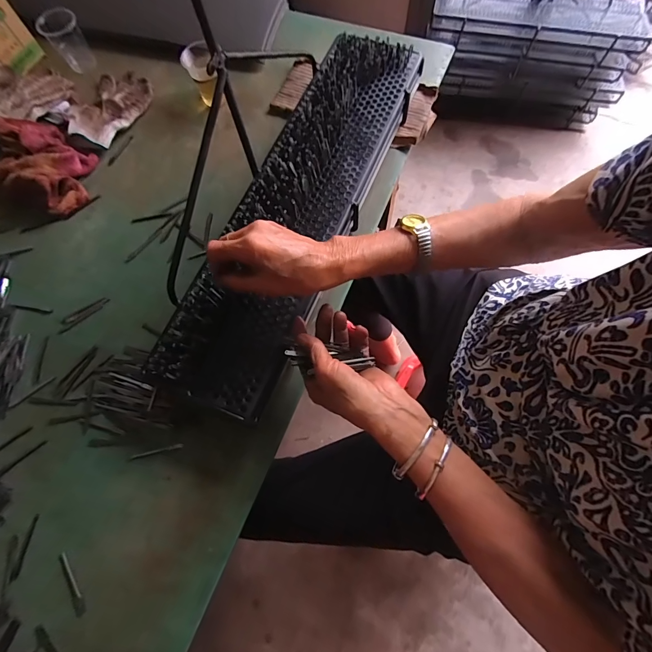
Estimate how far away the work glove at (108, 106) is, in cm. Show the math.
Edges: (71, 134), (133, 72)
True size ≈ 15.5 cm
Size in pixels = sqrt((133 - 71)^2 + (134 - 72)^2) = 88 px
Focal length ≈ 350 px
Depth = focal length * true size / size in pixels = 350 * 15.5 / 88 = 61.6 cm
